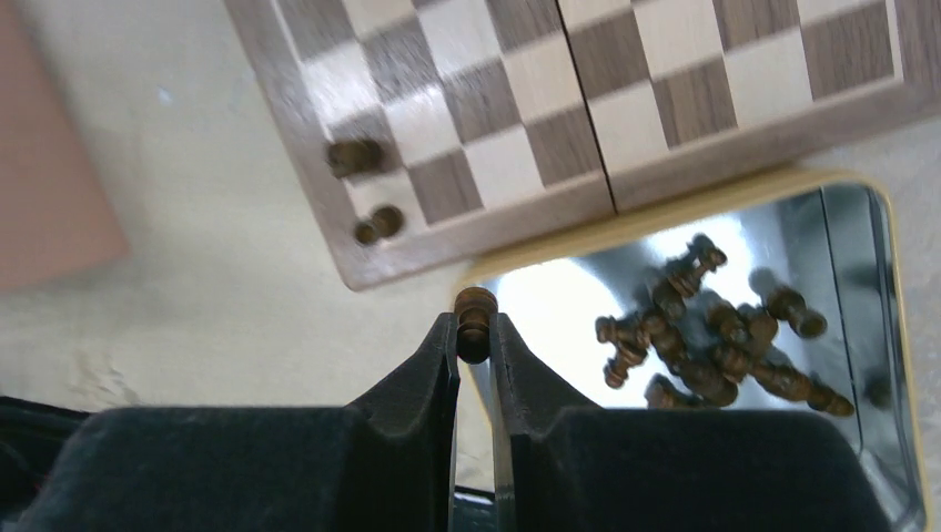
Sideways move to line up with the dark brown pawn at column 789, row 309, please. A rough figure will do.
Right 151 mm
